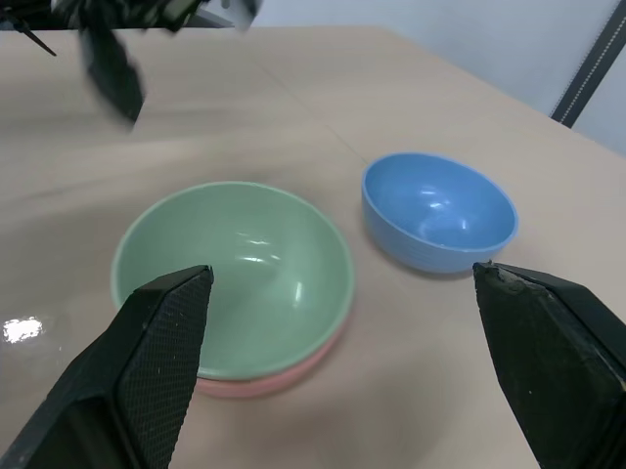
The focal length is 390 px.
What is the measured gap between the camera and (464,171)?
358 mm

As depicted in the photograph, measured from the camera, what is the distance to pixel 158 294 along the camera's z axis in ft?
0.24

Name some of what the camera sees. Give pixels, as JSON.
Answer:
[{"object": "pink bowl", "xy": [285, 372]}]

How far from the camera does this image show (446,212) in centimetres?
36.8

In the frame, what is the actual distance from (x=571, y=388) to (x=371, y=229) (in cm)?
24.5

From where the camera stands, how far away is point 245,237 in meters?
0.28

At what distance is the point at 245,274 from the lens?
28.0 centimetres

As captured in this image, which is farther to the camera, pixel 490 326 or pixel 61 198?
pixel 61 198

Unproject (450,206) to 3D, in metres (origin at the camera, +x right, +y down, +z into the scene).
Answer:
(0.137, -0.027, 0.369)

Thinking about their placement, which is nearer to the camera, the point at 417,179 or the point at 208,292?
the point at 208,292

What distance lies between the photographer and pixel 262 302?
0.27m

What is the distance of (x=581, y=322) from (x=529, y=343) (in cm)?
1.1

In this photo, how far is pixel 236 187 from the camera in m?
0.27

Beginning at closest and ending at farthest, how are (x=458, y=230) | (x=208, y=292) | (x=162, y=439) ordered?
(x=162, y=439)
(x=208, y=292)
(x=458, y=230)

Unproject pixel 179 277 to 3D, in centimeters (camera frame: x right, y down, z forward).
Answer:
(-2.9, 1.0, 8.6)

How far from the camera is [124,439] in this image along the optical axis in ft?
0.20

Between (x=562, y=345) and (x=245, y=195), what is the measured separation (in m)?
0.23

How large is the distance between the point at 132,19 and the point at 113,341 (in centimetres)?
20.7
